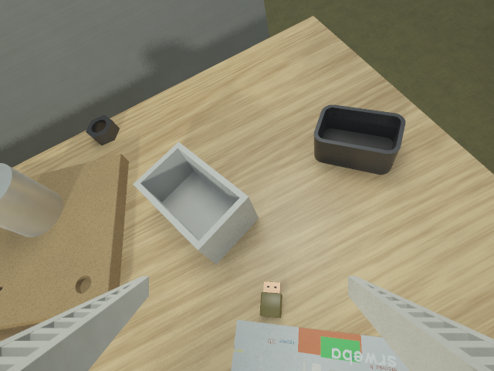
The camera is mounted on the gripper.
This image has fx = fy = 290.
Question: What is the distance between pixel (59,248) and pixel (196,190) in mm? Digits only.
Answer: 150

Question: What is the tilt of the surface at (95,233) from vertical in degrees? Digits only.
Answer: 90

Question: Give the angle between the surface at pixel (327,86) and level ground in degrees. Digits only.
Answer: 0

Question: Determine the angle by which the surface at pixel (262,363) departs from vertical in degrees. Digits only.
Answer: 90

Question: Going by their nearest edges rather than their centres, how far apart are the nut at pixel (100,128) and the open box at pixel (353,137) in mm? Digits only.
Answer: 252

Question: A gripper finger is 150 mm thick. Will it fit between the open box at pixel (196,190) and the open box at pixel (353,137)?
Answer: No.

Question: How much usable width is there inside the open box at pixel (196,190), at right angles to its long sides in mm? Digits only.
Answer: 48

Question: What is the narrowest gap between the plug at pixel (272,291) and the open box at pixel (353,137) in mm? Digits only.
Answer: 126

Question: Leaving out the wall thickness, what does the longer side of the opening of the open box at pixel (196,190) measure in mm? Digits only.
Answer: 86

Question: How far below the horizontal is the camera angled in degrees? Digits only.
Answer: 60

